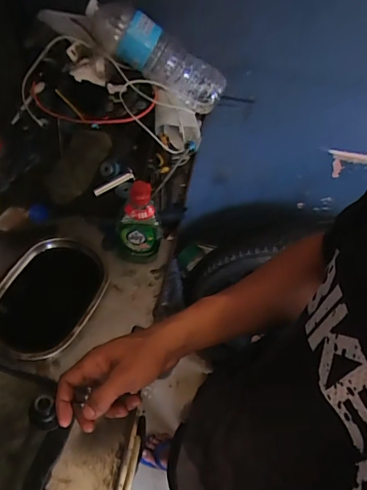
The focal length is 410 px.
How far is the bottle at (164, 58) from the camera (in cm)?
83.5
